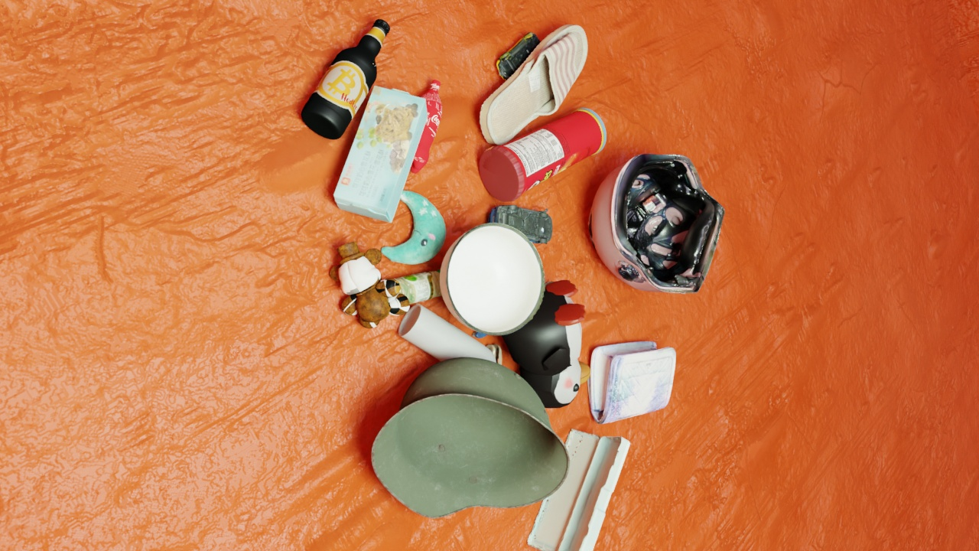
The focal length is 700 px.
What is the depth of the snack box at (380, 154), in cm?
94.1
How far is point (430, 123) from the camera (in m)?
0.98
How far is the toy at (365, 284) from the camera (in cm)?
92.1
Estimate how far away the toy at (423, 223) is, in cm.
99.7
